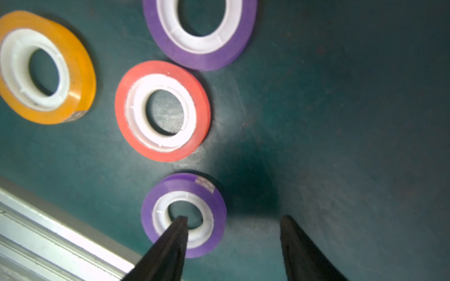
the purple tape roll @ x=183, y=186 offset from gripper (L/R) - left by 32 millimetres
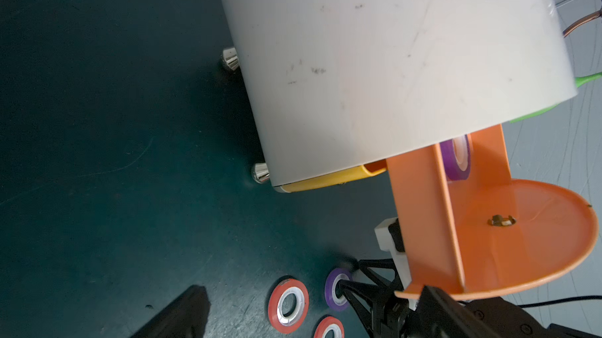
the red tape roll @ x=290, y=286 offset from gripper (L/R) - left by 30 millimetres
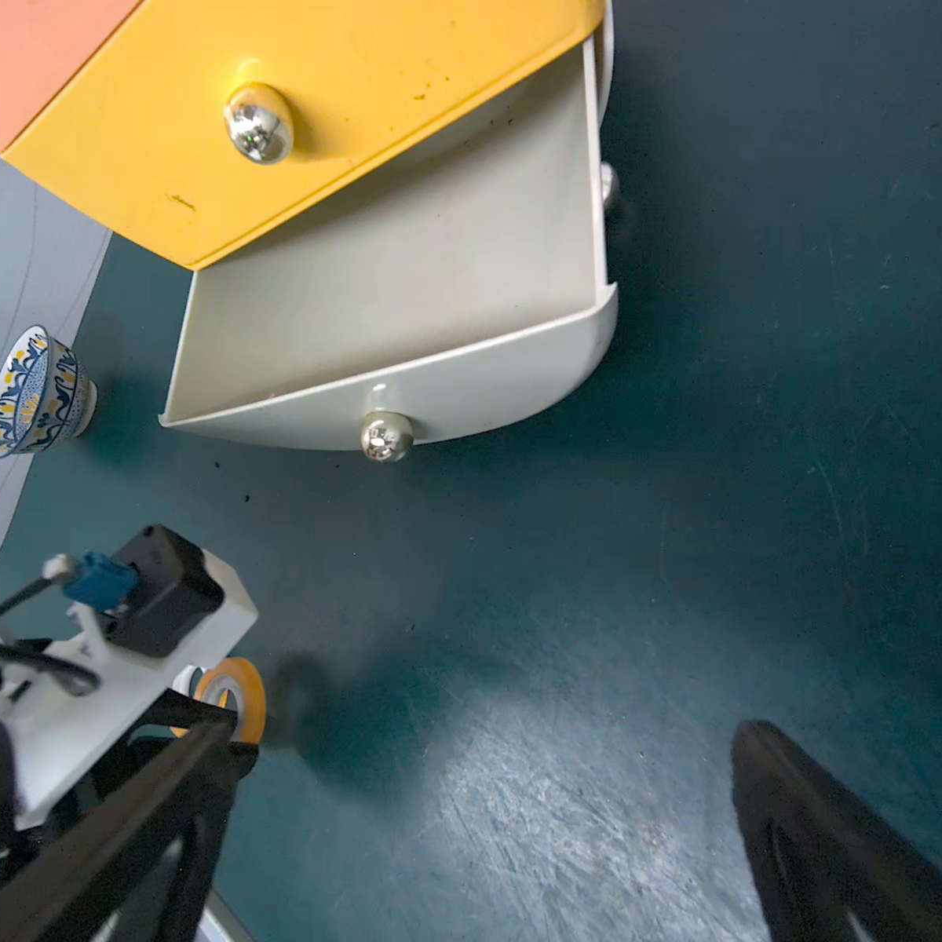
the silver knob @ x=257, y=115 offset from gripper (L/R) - left by 76 millimetres
